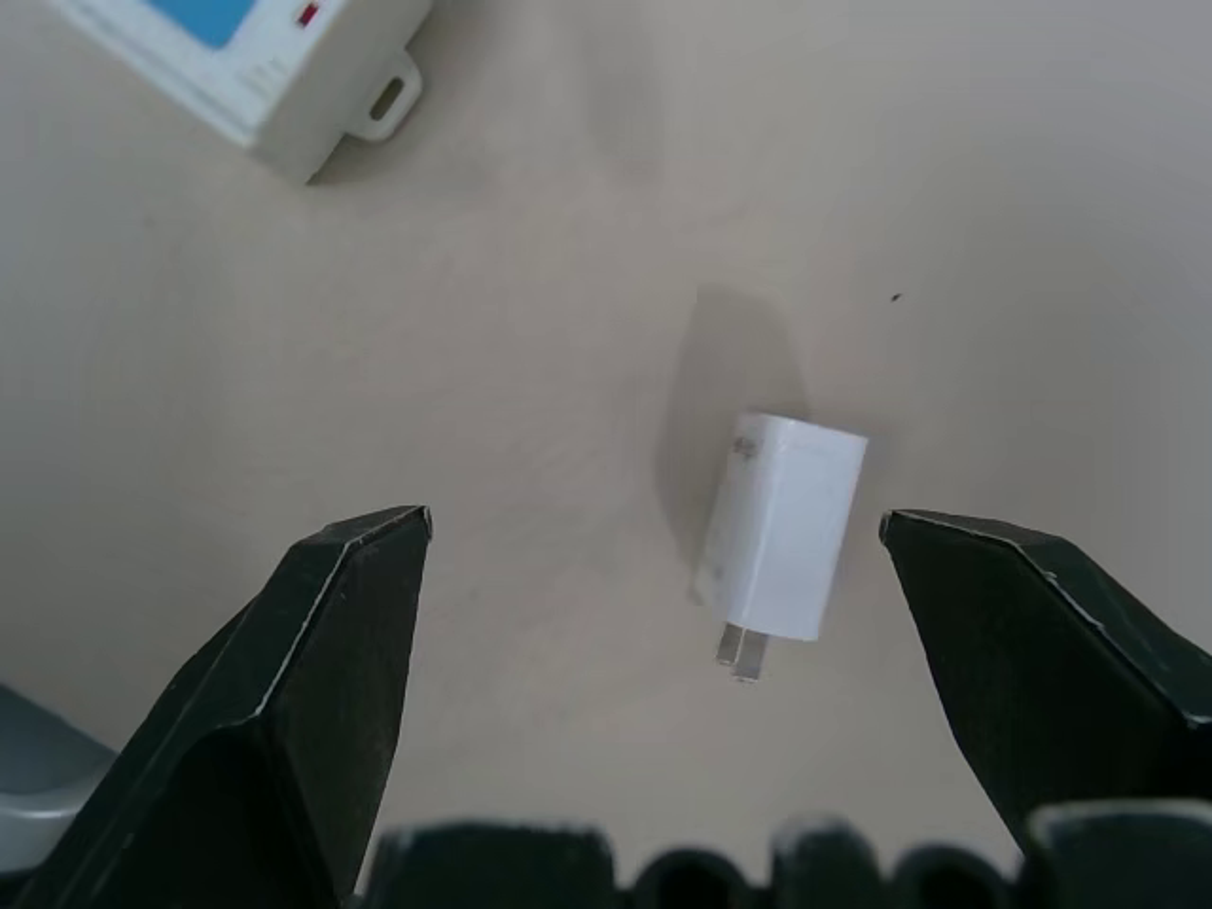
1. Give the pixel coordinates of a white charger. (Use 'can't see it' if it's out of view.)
<783, 525>
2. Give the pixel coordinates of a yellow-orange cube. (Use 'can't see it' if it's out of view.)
can't see it
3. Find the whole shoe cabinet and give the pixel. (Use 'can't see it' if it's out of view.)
can't see it
